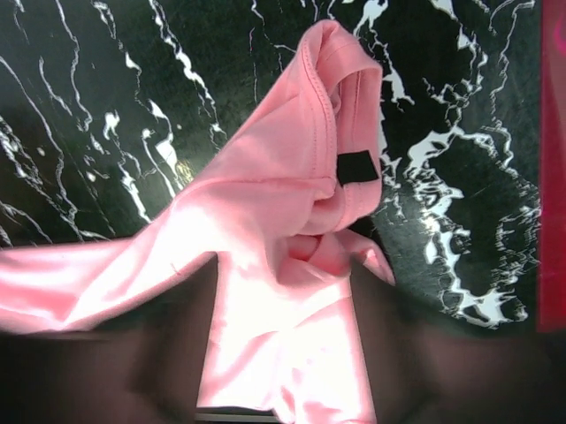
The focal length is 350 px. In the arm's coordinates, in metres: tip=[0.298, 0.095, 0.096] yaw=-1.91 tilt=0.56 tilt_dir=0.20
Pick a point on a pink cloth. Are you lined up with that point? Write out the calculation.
Pink cloth: pixel (268, 207)
Spot straight below the gripper: (301, 231)
Offset right in the image ≈ -0.015 m
Offset up in the image ≈ 0.014 m
Image right, in the arm's axes = (cos(yaw), sin(yaw)) = (cos(-1.91), sin(-1.91)) = (-0.333, -0.943)
Image up, in the arm's axes = (-sin(yaw), cos(yaw)) = (0.943, -0.333)
Move = offset right × image right + offset up × image up = -0.015 × (-0.333, -0.943) + 0.014 × (0.943, -0.333) = (0.018, 0.009) m
Goal = tip + move = (0.298, 0.095) + (0.018, 0.009) = (0.316, 0.104) m
Length of the move = √(0.018² + 0.009²) = 0.02012 m
Lined up (within 0.02 m)? 0.02012 ≥ 0.02, so no
